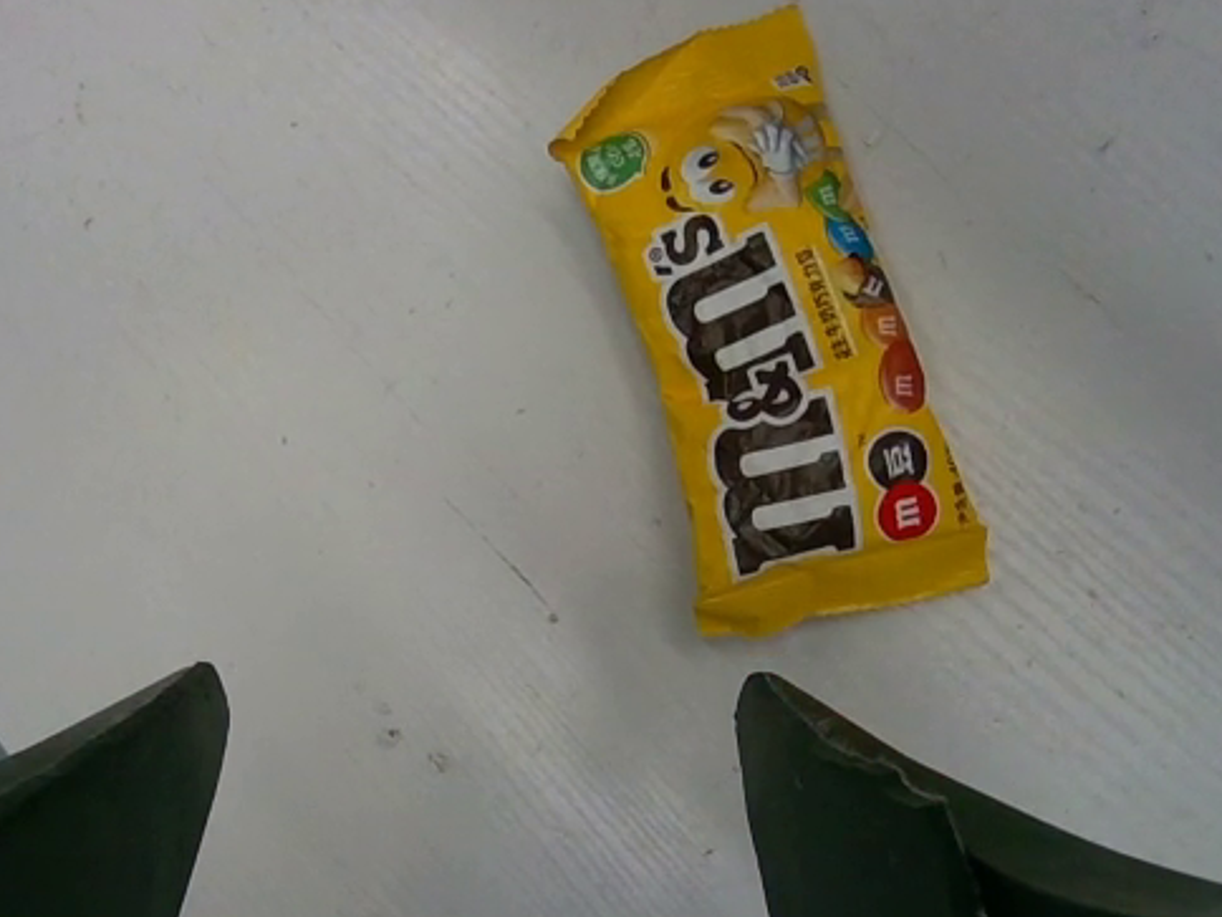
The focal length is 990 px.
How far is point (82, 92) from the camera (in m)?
0.292
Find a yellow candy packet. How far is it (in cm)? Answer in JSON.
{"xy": [826, 493], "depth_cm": 20.1}
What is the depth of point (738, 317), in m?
0.212
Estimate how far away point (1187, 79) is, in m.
0.202
